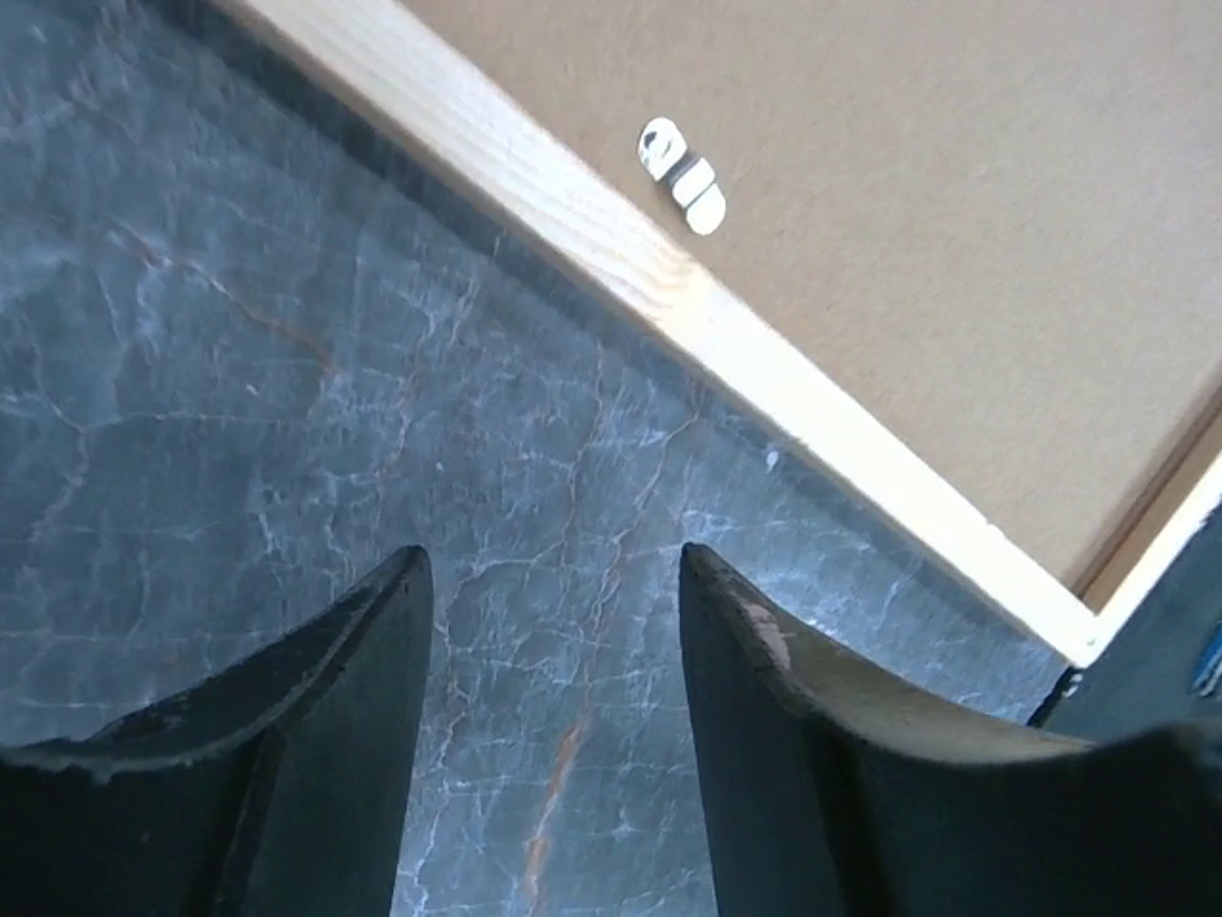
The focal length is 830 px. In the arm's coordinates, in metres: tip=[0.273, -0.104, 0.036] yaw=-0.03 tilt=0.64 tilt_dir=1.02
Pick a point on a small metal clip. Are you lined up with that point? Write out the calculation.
Small metal clip: at (676, 170)
Spot straight below the gripper: (503, 504)
Error right in the image: about 0.032 m
Error up in the image: about 0.067 m
Image right, in the arm's axes = (cos(yaw), sin(yaw)) = (cos(-0.03), sin(-0.03)) = (1.000, -0.030)
Image up, in the arm's axes = (-sin(yaw), cos(yaw)) = (0.030, 1.000)
Move = error right * image right + error up * image up = 0.032 * (1.000, -0.030) + 0.067 * (0.030, 1.000) = (0.034, 0.066) m
Goal = tip + move = (0.273, -0.104) + (0.034, 0.066) = (0.307, -0.038) m
Distance to move = sqrt(0.034^2 + 0.066^2) = 0.074 m
Lined up (within 0.02 m)? 0.074 >= 0.02, so no
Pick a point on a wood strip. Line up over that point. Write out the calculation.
Wood strip: at (361, 42)
Spot straight below the gripper: (503, 504)
Error right in the image: about -0.026 m
Error up in the image: about 0.085 m
Image right, in the arm's axes = (cos(yaw), sin(yaw)) = (cos(-0.03), sin(-0.03)) = (1.000, -0.030)
Image up, in the arm's axes = (-sin(yaw), cos(yaw)) = (0.030, 1.000)
Move = error right * image right + error up * image up = -0.026 * (1.000, -0.030) + 0.085 * (0.030, 1.000) = (-0.023, 0.086) m
Goal = tip + move = (0.273, -0.104) + (-0.023, 0.086) = (0.250, -0.018) m
Distance to move = sqrt((-0.023)^2 + 0.086^2) = 0.089 m
Already lined up (within 0.02 m)? 0.089 >= 0.02, so no
